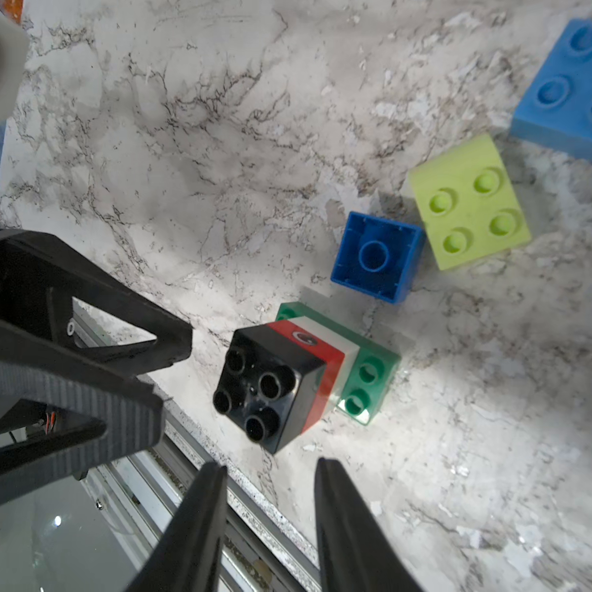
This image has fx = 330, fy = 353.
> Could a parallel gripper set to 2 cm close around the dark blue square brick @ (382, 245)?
no
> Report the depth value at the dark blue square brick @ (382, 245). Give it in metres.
0.147 m
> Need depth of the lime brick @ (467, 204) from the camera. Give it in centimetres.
13.0 cm
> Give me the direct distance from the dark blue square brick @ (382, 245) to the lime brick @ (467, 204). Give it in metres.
0.035 m
